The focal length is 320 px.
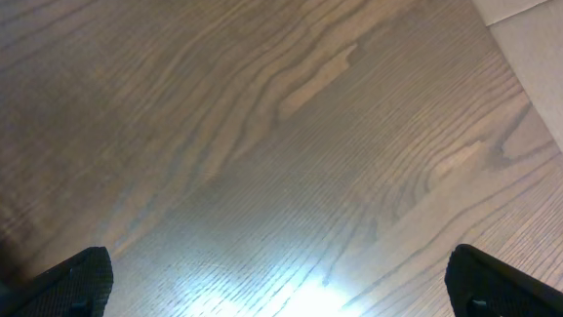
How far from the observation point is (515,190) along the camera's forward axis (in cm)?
41.0

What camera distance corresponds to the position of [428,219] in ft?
1.27

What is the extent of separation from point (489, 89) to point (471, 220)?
6.58 inches

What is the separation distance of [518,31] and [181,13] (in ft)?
1.24

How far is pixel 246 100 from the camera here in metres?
0.34

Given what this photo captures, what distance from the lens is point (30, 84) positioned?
29.5cm

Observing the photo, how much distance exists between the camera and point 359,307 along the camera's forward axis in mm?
376

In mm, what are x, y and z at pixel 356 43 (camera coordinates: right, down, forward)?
(85, -130, 356)

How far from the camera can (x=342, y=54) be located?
354 millimetres

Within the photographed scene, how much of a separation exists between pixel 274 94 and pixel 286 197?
11.4 cm

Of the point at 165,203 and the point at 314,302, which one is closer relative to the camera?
the point at 165,203

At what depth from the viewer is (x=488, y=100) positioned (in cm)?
39.4

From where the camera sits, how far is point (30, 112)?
297mm

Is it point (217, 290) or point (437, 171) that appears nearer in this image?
point (217, 290)

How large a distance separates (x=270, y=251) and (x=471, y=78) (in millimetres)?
320

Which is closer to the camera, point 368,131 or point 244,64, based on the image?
point 244,64

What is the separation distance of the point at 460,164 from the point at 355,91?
164mm

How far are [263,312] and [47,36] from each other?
0.36m

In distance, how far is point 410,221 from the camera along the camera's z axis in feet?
1.26

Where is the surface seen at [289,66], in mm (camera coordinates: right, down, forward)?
(8, -99, 343)

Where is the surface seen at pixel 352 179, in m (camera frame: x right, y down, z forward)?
(0.082, 0.025, 0.365)
